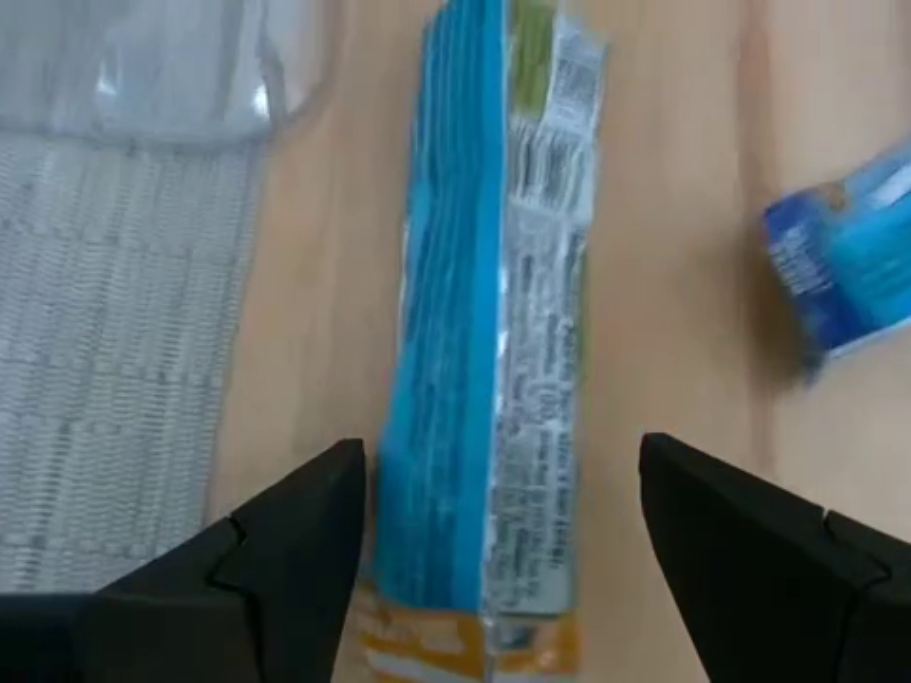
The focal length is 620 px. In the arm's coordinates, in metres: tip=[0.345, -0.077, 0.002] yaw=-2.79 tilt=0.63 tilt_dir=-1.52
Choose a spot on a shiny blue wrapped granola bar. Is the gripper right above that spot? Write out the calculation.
Shiny blue wrapped granola bar: at (484, 361)
Going straight down, the gripper lands at: (498, 454)
Offset right in the picture ≈ -0.006 m
Offset up in the picture ≈ 0.013 m
Picture right, in the arm's axes = (cos(yaw), sin(yaw)) = (cos(-2.79), sin(-2.79)) = (-0.939, -0.344)
Picture up, in the arm's axes = (-sin(yaw), cos(yaw)) = (0.344, -0.939)
Move = offset right × picture right + offset up × picture up = -0.006 × (-0.939, -0.344) + 0.013 × (0.344, -0.939) = (0.010, -0.010) m
New position = tip + move = (0.345, -0.077) + (0.010, -0.010) = (0.355, -0.087) m
Length of the move = √(0.010² + (-0.010)²) = 0.014 m
Lined up (within 0.02 m)? 0.014 < 0.02, so yes
